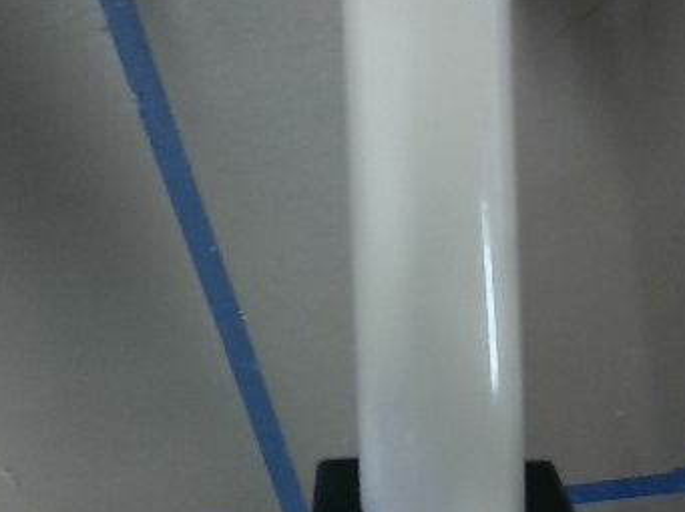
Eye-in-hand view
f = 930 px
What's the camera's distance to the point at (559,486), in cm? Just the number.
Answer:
14.8
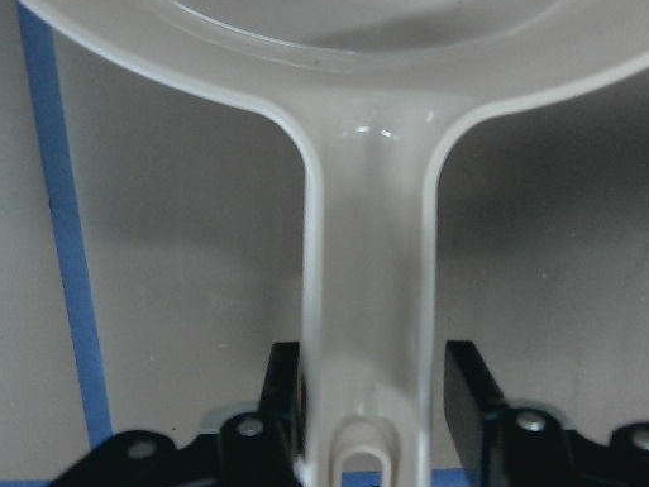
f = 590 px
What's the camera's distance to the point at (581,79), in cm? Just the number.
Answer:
13.2
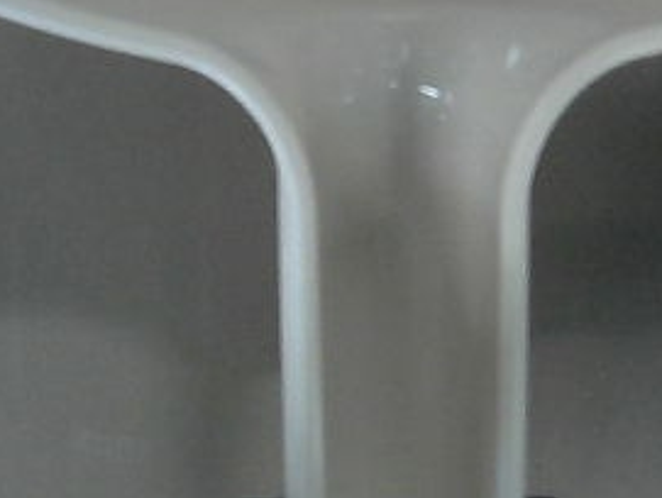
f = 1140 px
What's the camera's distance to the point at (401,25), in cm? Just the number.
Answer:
14.8
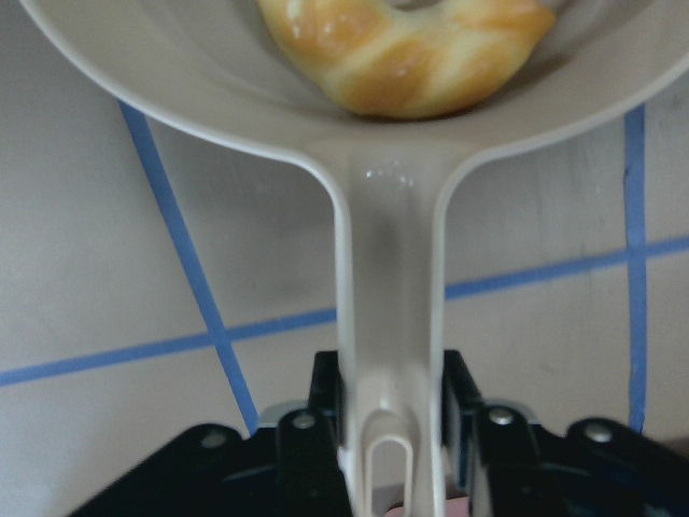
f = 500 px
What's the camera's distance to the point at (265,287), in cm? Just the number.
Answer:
28.0
